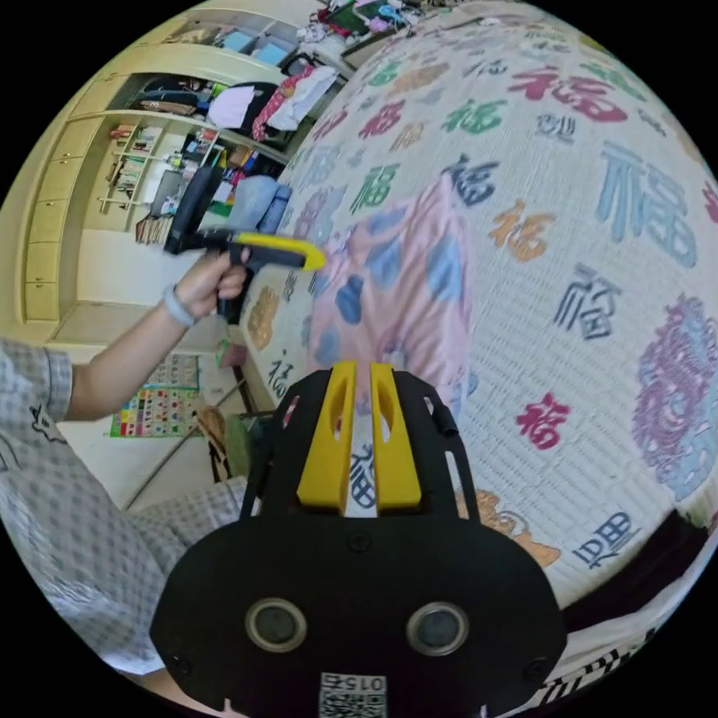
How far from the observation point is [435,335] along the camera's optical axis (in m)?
0.191

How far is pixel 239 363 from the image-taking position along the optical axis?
185.0cm

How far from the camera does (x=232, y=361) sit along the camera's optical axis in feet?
5.815

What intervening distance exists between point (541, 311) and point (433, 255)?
0.111 m

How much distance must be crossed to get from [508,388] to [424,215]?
19.7 cm

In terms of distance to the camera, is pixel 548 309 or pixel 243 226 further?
pixel 243 226

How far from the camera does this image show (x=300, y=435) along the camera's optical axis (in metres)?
0.077

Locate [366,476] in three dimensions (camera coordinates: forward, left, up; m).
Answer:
(0.258, -0.008, -0.147)

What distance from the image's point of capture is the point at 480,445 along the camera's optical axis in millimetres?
176

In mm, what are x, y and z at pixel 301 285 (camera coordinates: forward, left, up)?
(405, 108, 139)

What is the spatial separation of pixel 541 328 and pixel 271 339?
0.477 m

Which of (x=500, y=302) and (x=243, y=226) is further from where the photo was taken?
(x=243, y=226)

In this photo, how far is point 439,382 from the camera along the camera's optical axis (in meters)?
0.188

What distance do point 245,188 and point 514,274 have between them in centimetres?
69.6

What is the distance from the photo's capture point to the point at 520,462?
149mm

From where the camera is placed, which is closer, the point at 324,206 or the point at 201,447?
the point at 324,206

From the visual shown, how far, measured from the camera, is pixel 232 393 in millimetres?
1665

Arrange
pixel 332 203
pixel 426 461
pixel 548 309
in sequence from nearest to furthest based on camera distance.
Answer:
pixel 426 461
pixel 548 309
pixel 332 203

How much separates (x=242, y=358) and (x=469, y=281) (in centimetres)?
200.2

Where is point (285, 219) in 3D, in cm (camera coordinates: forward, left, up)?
(50.3, 19.2, 36.1)

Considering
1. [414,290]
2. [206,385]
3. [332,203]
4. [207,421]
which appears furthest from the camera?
[206,385]

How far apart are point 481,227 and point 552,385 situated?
0.524 feet

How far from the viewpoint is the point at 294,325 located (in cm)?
41.0
